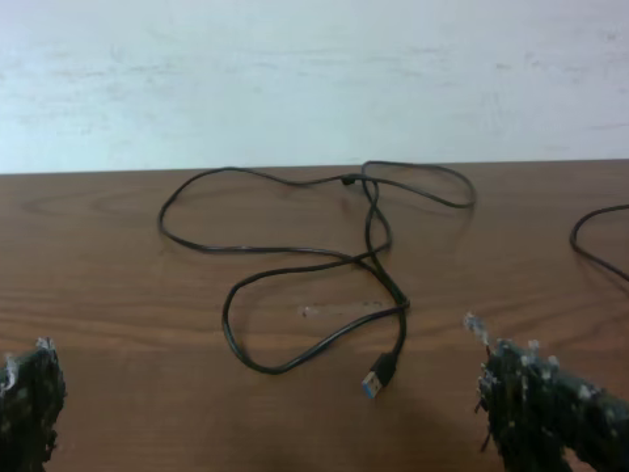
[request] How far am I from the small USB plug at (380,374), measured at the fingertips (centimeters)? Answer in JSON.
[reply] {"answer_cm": 21.9}
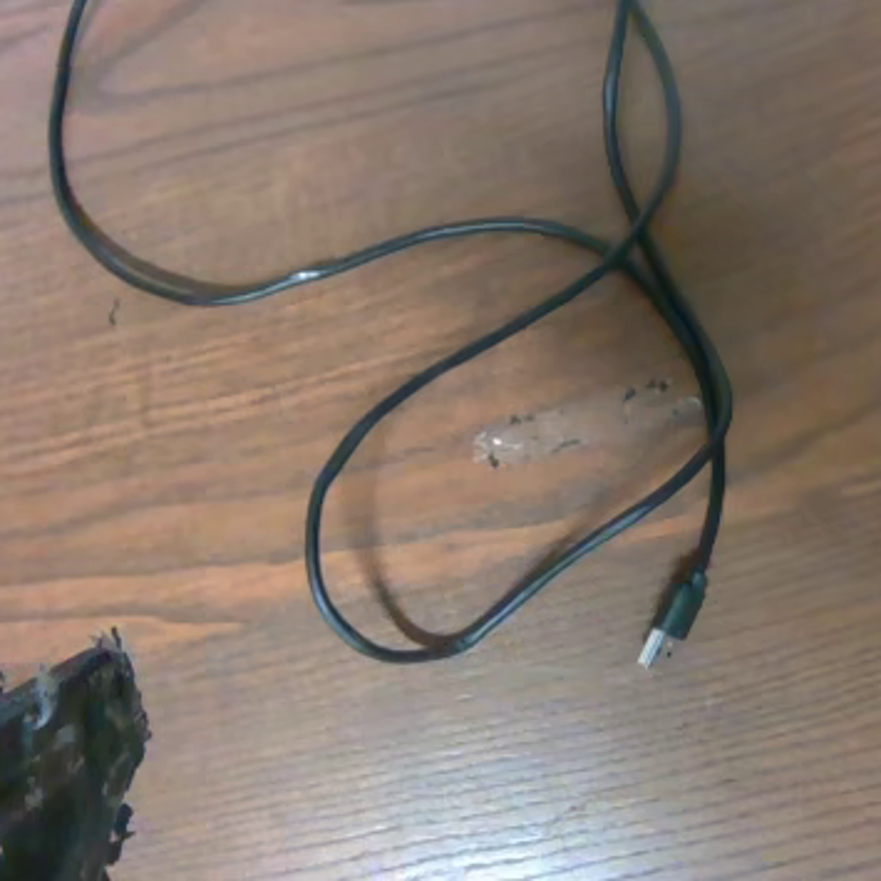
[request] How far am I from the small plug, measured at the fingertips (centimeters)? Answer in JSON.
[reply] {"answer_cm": 17.9}
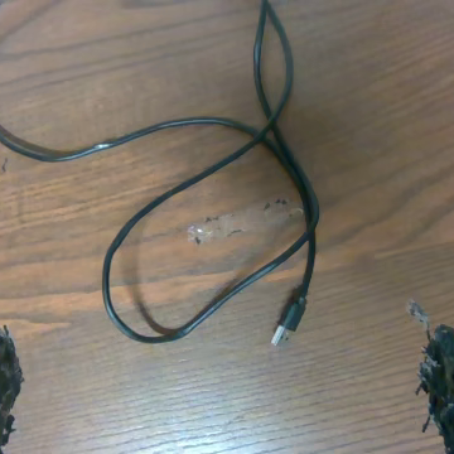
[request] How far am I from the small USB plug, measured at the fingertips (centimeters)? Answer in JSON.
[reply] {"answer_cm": 18.0}
